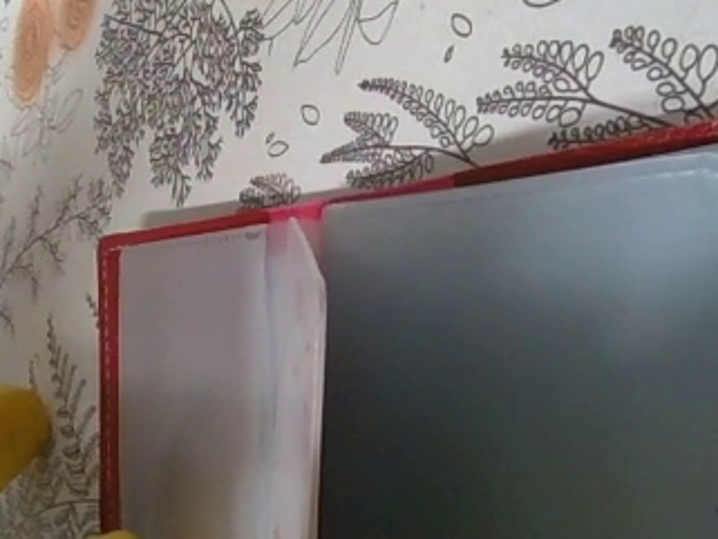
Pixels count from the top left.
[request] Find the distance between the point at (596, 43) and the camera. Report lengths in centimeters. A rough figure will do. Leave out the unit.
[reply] 10
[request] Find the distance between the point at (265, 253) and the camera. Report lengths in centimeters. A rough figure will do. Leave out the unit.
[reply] 13
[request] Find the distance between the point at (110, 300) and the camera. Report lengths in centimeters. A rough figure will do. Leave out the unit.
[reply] 18
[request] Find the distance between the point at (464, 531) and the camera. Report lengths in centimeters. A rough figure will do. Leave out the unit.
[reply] 9
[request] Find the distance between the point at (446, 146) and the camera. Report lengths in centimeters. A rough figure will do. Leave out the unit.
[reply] 12
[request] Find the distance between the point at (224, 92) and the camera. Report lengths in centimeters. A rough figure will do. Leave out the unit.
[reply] 16
